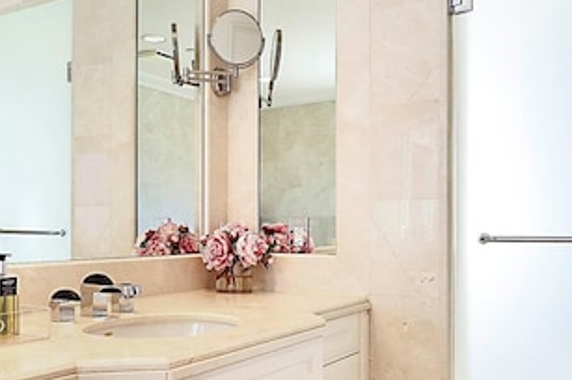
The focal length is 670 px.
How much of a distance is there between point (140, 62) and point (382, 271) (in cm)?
104

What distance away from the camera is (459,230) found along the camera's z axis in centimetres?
208

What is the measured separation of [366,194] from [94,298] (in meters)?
0.94

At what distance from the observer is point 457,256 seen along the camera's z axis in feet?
6.85

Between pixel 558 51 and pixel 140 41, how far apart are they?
4.18ft

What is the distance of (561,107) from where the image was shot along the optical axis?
1978 mm

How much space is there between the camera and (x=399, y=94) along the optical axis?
2.14m

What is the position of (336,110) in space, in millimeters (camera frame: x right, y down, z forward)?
(163, -260, 2265)

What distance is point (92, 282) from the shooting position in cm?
172

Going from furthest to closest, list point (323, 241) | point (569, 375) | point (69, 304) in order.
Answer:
1. point (323, 241)
2. point (569, 375)
3. point (69, 304)

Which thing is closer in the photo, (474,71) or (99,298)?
(99,298)

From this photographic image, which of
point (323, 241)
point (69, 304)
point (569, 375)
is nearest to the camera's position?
point (69, 304)

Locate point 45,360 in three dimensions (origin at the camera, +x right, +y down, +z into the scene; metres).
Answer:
(-0.42, 0.30, 1.12)

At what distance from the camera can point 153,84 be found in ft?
7.43

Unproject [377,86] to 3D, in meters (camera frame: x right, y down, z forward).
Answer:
(0.29, -0.32, 2.18)

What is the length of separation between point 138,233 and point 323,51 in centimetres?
88

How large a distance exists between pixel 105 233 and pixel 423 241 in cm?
98

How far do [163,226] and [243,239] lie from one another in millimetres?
276

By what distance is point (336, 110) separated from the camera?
2265 mm

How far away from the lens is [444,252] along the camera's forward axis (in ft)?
6.74

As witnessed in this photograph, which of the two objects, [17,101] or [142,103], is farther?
[142,103]

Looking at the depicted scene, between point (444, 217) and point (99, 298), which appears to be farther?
point (444, 217)

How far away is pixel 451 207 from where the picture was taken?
2.09 metres
